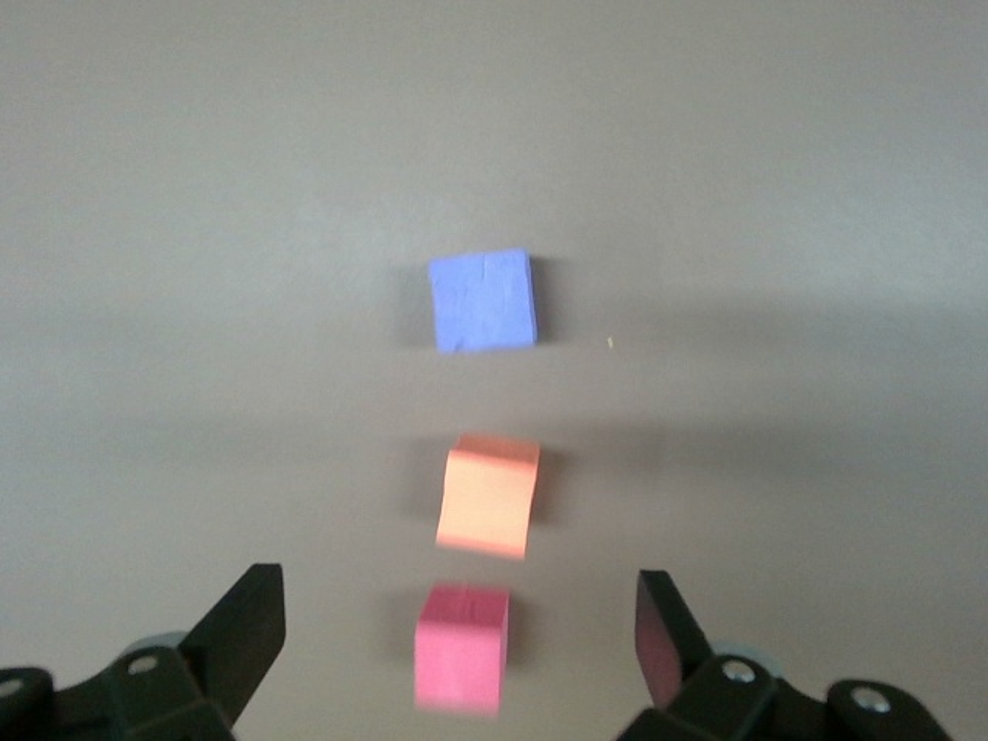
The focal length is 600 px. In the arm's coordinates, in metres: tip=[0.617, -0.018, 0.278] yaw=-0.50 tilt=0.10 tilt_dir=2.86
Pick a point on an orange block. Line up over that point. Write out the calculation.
Orange block: at (491, 471)
Spot straight below the gripper: (524, 420)
Offset right in the image ~ -0.018 m
Offset up in the image ~ -0.022 m
Image right, in the arm's axes = (cos(yaw), sin(yaw)) = (cos(-0.50), sin(-0.50)) = (0.878, -0.479)
Image up, in the arm's axes = (-sin(yaw), cos(yaw)) = (0.479, 0.878)
Move = offset right * image right + offset up * image up = -0.018 * (0.878, -0.479) + (-0.022) * (0.479, 0.878) = (-0.026, -0.011) m
Target = tip + move = (0.617, -0.018) + (-0.026, -0.011) = (0.591, -0.029) m
Length of the move = sqrt((-0.026)**2 + (-0.011)**2) = 0.028 m
Lined up before moving (within 0.02 m)? 0.028 >= 0.02, so no
